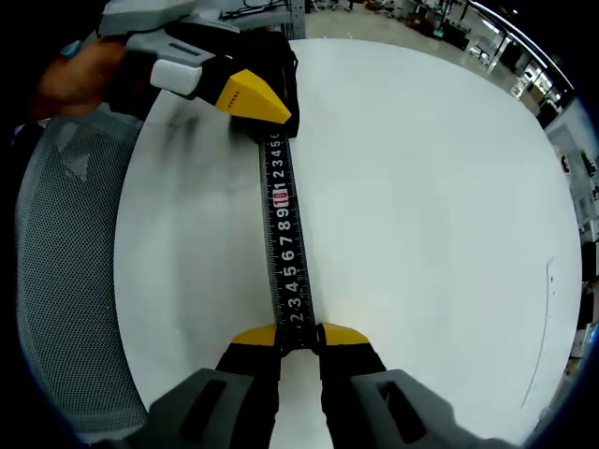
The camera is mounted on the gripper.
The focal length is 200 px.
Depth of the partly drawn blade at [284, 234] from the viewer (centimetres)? about 12.1 centimeters
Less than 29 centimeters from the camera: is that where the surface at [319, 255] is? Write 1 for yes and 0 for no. 1
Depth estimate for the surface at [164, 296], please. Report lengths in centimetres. about 13.2 centimeters
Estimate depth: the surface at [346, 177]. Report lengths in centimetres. about 14.9 centimeters
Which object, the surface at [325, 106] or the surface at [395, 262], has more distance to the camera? the surface at [325, 106]
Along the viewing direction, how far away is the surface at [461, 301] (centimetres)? about 12.1 centimeters
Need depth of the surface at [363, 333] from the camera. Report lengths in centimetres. about 12.2 centimeters
